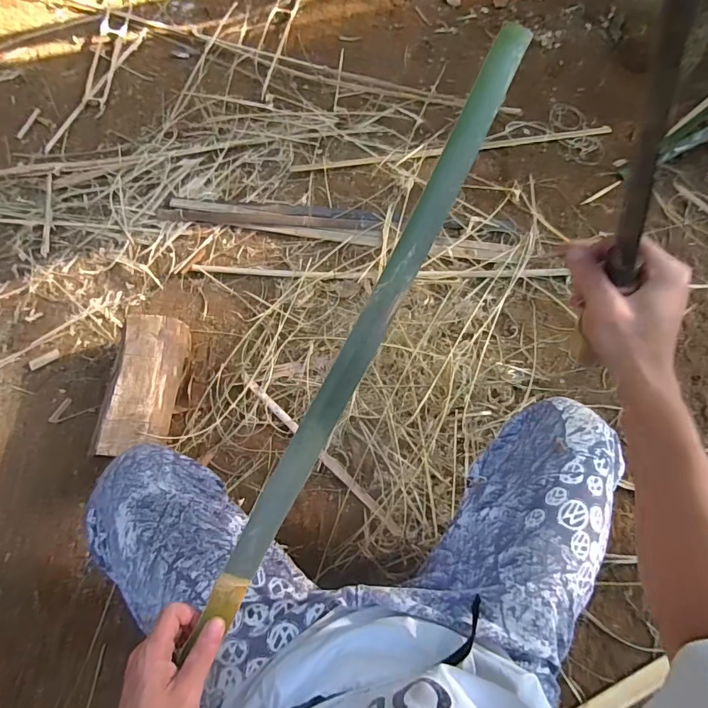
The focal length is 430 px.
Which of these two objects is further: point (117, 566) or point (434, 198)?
point (117, 566)

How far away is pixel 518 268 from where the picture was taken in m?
0.99

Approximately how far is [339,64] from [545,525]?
1.36 meters

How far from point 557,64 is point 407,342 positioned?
107.8cm

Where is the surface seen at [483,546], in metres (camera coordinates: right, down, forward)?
(0.159, 0.237, 0.534)

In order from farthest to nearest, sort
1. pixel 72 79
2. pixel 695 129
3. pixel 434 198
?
1. pixel 72 79
2. pixel 695 129
3. pixel 434 198

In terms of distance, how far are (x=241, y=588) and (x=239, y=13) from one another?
167.8 cm

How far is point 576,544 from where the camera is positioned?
0.50 m

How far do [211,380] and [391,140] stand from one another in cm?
79.7

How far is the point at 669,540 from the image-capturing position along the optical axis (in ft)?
1.16

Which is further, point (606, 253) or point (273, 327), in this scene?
point (273, 327)

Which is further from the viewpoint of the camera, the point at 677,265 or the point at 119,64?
the point at 119,64

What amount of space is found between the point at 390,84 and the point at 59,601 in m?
1.48

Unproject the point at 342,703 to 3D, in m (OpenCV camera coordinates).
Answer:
(-0.010, 0.306, 0.381)

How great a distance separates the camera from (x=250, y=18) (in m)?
1.40

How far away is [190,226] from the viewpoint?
1087 mm

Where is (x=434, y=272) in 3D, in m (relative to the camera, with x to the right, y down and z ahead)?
(0.188, -0.192, 1.016)

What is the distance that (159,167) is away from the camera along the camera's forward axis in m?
1.15

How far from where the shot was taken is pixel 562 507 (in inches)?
20.12

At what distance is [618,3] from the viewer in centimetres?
139.3

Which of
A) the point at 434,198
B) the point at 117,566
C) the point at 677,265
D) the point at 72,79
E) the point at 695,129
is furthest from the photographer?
the point at 72,79

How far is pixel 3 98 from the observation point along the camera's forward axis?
130.0cm

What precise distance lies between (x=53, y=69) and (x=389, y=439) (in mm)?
1515
